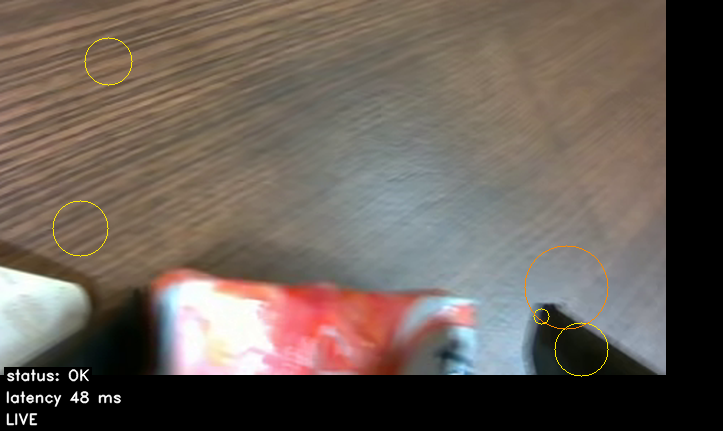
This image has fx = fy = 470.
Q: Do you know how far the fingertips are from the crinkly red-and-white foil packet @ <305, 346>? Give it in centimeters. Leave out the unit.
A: 0.7
